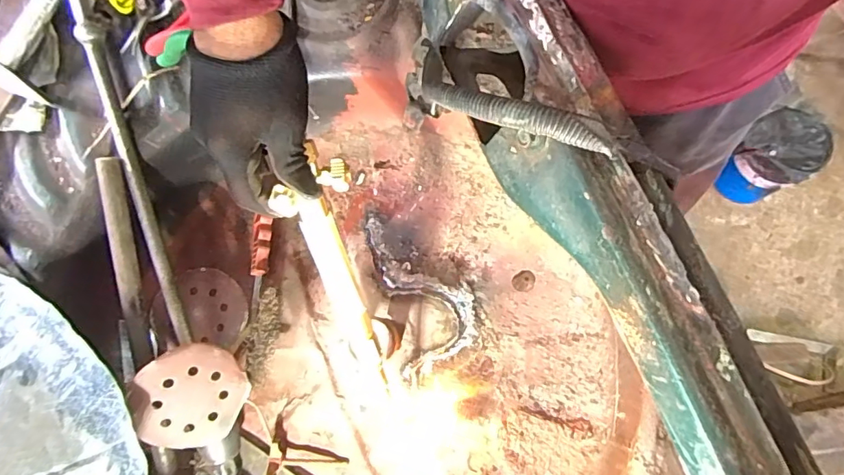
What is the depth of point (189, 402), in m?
0.518
